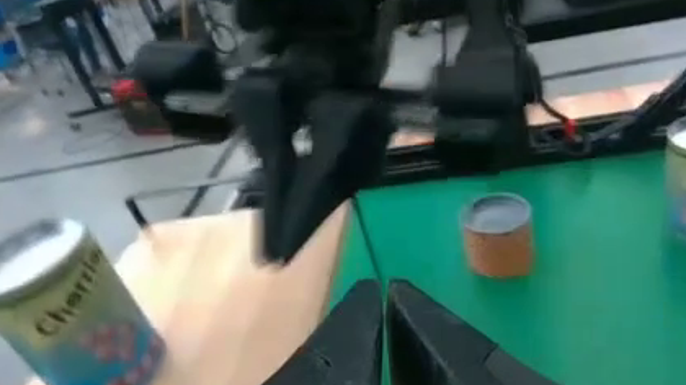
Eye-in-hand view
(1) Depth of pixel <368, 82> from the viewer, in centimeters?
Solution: 25
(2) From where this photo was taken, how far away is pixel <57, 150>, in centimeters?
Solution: 394
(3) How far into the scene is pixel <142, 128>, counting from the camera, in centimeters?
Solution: 373
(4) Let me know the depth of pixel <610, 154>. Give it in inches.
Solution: 25
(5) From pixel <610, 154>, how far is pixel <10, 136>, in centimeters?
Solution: 511
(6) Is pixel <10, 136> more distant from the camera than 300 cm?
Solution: yes
